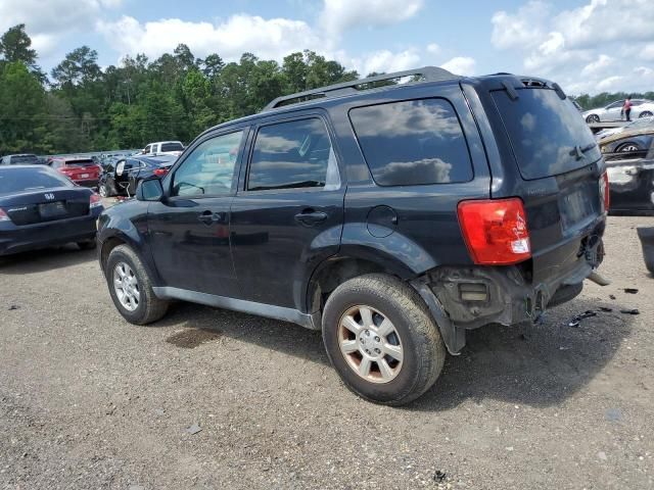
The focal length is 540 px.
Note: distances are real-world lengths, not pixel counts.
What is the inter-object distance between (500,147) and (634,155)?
7676 millimetres

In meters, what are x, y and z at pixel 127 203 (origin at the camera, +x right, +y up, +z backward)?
(-1.94, 0.40, -5.27)

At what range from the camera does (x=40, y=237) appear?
8109 mm

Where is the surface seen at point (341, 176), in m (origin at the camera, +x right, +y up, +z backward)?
(0.10, 0.44, -3.48)

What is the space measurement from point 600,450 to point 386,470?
1134mm

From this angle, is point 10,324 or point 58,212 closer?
point 10,324

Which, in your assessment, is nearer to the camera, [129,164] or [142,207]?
[142,207]

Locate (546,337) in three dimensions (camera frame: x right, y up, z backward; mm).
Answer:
(1748, -737, -4316)

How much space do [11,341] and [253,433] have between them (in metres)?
3.21

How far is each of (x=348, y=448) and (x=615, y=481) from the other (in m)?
1.35

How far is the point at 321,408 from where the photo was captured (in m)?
3.52

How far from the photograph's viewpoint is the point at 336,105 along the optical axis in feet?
11.8

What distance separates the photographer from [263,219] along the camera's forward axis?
3.87 meters

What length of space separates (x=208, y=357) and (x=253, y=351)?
37cm

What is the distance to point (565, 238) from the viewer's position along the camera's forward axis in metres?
3.28

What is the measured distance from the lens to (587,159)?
363cm

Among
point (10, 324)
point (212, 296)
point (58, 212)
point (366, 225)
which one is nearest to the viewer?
point (366, 225)

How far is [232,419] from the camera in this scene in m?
3.48

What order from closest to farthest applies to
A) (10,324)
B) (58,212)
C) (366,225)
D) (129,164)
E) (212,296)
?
(366,225) < (212,296) < (10,324) < (58,212) < (129,164)

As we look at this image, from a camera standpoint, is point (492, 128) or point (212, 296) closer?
point (492, 128)

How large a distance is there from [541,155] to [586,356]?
5.49 ft

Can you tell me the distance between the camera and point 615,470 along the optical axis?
2701mm

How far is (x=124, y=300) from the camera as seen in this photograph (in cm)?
543
